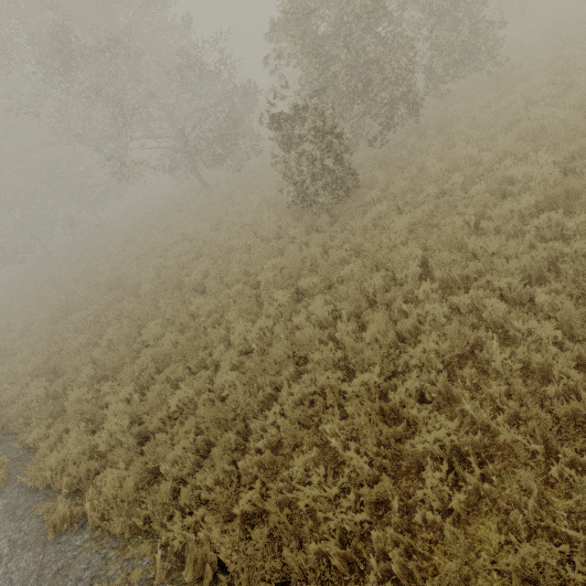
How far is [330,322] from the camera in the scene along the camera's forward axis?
24.1 ft

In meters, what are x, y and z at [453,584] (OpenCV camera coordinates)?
(1.54, 2.79, 3.53)

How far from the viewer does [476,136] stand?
10840mm

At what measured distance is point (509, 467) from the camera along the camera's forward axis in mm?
4030

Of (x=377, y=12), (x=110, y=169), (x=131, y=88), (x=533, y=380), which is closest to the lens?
(x=533, y=380)

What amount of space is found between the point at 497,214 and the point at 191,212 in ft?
62.0

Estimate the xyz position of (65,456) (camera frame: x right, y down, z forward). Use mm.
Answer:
(-4706, 3360, 7562)

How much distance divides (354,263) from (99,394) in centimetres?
708

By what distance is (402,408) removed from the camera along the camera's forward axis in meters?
5.06

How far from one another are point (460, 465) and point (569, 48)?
16868 millimetres

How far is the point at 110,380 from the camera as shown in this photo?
9.88 meters

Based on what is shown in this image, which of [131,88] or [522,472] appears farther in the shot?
[131,88]

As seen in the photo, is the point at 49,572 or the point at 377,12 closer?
the point at 49,572

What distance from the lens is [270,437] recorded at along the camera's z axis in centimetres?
533

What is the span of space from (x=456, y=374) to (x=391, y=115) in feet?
35.6

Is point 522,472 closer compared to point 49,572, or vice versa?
point 522,472

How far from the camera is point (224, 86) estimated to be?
63.2ft

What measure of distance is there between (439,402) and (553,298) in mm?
2264

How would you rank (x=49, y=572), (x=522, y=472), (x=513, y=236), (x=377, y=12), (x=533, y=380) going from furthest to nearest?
(x=377, y=12) → (x=513, y=236) → (x=49, y=572) → (x=533, y=380) → (x=522, y=472)

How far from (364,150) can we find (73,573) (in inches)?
602

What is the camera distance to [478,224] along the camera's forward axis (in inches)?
306

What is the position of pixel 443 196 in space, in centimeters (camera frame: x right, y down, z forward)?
(409, -263, 944)
